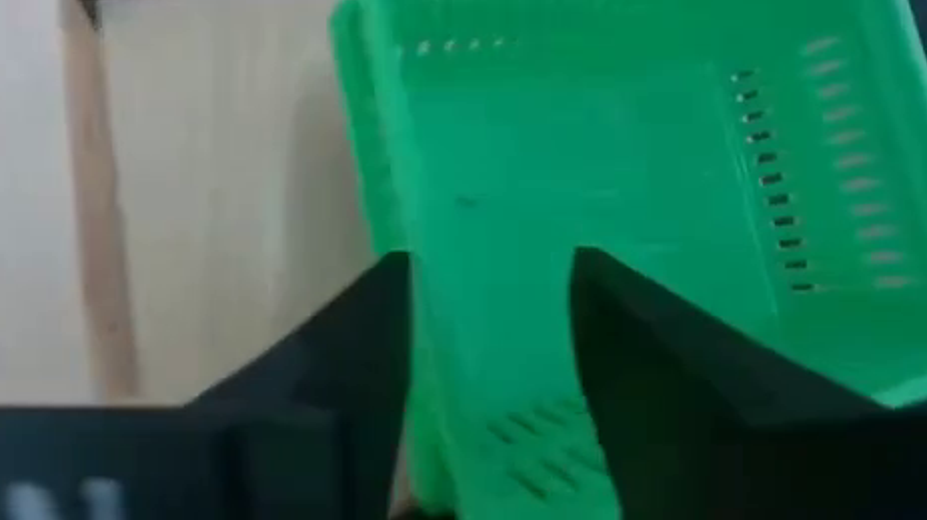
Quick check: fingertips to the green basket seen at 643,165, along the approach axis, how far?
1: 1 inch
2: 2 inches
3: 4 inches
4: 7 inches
3: 4 inches
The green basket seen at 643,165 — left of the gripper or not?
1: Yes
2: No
2: No
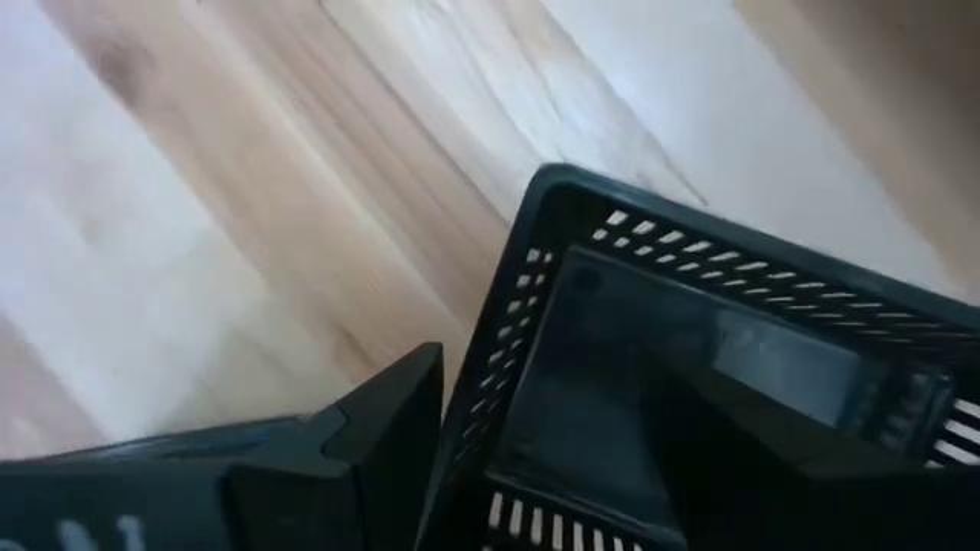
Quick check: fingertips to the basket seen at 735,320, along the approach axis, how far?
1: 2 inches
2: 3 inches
1: 2 inches
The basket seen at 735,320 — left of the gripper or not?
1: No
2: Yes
1: No
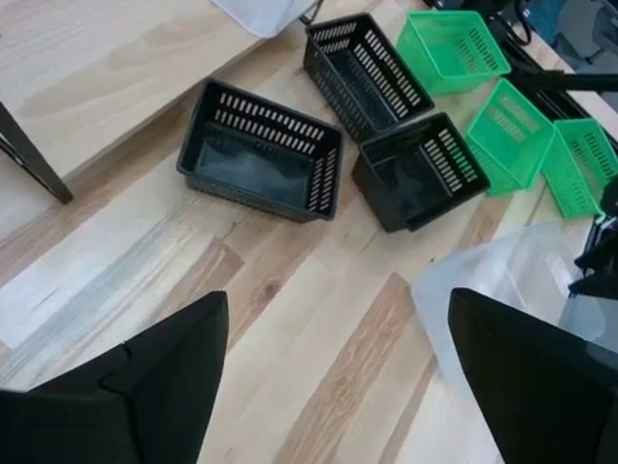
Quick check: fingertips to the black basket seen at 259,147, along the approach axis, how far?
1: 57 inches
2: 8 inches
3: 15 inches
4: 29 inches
3: 15 inches
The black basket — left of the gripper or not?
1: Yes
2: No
1: Yes
